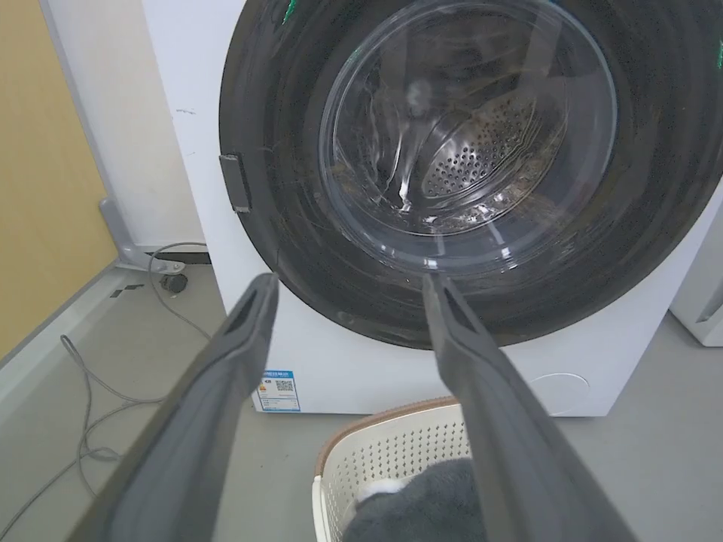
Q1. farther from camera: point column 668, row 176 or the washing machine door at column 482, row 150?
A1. My answer is the washing machine door at column 482, row 150.

